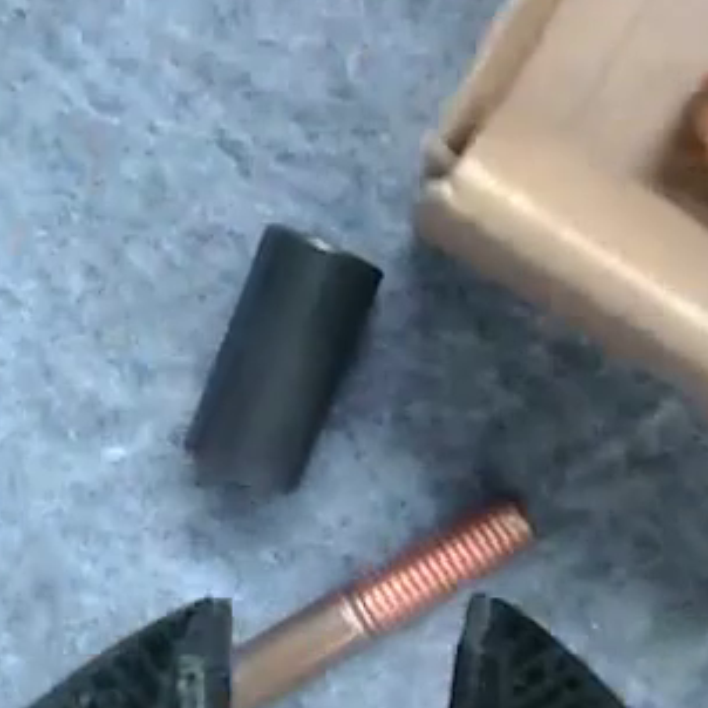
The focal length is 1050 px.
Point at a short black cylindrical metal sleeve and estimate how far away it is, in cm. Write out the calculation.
Position in the image: (305, 298)
Opposite edges: (236, 485), (327, 243)
Size in pixels = √((327 − 236)² + (485 − 243)²) = 259 px
Actual size ≈ 3.5 cm
Distance = focal length × actual size / size in pixels = 1050 × 3.5 / 259 = 14.2 cm
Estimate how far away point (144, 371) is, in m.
0.160
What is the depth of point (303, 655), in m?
0.154
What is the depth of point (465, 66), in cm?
15.3
